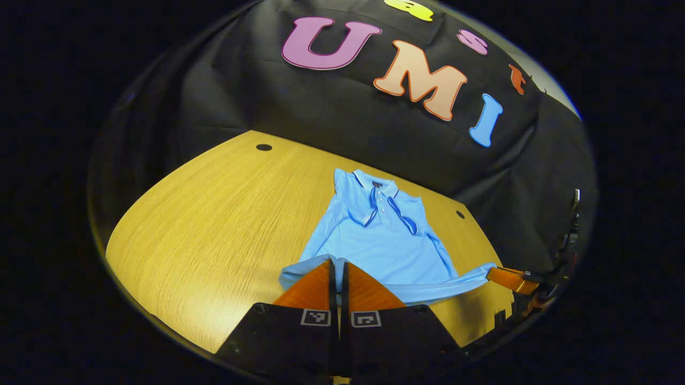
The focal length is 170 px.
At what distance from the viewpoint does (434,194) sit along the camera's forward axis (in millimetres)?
691

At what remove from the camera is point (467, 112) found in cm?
45.5

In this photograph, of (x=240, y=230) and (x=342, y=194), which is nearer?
(x=240, y=230)

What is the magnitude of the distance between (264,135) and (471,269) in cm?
87.7

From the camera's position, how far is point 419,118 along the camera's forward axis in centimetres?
51.3

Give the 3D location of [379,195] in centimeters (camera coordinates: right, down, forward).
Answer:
(10.6, -0.4, 47.9)

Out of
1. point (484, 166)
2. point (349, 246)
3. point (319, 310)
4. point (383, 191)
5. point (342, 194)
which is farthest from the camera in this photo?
point (484, 166)

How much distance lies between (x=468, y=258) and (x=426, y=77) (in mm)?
693

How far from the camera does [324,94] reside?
0.486 metres

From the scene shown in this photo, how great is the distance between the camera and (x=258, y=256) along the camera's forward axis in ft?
0.704

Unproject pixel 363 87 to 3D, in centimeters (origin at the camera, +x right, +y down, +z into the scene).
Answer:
(7.1, -41.6, 46.2)

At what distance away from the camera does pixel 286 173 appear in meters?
0.425

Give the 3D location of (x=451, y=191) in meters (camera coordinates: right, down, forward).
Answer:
(0.524, -0.031, 0.705)

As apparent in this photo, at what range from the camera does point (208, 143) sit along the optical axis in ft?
1.717

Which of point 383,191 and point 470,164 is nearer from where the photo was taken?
point 383,191

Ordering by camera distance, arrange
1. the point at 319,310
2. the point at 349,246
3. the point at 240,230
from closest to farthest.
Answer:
the point at 319,310
the point at 240,230
the point at 349,246

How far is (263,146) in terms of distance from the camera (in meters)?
0.500

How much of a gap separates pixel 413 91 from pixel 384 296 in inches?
25.29

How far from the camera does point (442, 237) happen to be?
17.05 inches

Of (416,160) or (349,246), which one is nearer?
(349,246)

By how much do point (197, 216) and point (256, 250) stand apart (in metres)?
0.129

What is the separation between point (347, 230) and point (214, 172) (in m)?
0.341

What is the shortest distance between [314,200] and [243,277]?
239 millimetres
